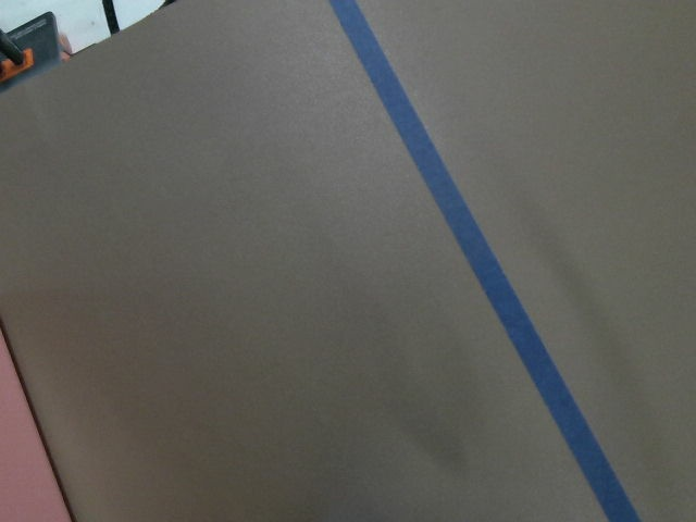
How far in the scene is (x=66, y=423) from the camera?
195mm

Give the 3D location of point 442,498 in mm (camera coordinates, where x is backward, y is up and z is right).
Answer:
(-182, -87, 34)

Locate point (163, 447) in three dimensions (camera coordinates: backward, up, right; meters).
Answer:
(-0.192, -0.072, -0.071)

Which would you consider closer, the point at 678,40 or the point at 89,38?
the point at 678,40

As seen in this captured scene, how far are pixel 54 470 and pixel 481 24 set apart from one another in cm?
24.4

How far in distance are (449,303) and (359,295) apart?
0.035 metres

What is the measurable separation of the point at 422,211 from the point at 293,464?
108mm

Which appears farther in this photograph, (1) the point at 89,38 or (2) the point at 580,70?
(1) the point at 89,38

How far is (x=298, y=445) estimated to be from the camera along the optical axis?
188mm

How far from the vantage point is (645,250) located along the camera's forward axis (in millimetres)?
189

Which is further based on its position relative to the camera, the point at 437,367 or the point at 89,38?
the point at 89,38

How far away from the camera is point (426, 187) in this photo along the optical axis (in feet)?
0.650

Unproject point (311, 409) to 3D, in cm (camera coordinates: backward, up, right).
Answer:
(-19.0, -5.7, -1.4)

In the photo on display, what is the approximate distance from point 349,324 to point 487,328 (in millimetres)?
52

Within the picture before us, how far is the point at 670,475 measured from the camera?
177 mm

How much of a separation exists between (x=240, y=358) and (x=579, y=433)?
12.8 cm

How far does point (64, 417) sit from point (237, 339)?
74mm

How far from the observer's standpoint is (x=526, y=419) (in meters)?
0.184

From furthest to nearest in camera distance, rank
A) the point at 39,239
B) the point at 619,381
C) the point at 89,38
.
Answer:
the point at 89,38 > the point at 39,239 > the point at 619,381

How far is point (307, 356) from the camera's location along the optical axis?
0.192 m

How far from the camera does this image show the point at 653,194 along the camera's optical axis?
7.55 inches

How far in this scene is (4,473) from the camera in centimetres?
16.5

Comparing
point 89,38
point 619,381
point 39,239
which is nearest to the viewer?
point 619,381
